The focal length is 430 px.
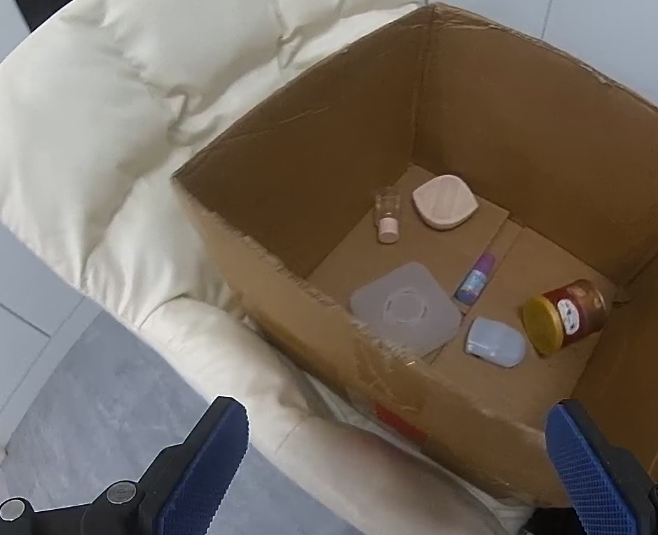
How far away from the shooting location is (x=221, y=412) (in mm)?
104

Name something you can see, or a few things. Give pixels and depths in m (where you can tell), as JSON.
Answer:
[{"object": "gold-lidded jar", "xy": [563, 315], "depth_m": 0.328}, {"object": "clear square case", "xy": [401, 308]}, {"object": "pale blue case", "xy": [495, 345], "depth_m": 0.365}, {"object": "cream padded chair", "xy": [131, 110], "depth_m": 0.327}, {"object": "pink compact", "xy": [446, 200], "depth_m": 0.444}, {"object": "small glass vial", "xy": [388, 214]}]

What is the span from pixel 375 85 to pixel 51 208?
0.913 ft

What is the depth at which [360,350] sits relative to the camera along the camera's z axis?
19.7cm

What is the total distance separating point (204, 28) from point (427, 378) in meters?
0.373

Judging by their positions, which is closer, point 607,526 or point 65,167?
point 607,526

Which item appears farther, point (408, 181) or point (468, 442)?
point (408, 181)

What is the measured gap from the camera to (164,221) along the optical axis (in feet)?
1.144

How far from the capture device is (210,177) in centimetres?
25.1

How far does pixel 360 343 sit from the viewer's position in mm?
191

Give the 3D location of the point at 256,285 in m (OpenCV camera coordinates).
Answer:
(-0.042, 0.010, 0.243)

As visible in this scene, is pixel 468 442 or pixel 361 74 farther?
pixel 361 74

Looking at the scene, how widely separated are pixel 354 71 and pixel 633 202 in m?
0.269

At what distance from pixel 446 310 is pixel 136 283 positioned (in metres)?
0.266

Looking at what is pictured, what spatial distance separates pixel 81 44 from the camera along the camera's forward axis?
11.25 inches

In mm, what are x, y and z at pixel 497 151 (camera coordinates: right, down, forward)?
(164, -118, 395)

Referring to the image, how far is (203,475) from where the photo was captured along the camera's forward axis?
3.40 inches

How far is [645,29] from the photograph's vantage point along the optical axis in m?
0.790
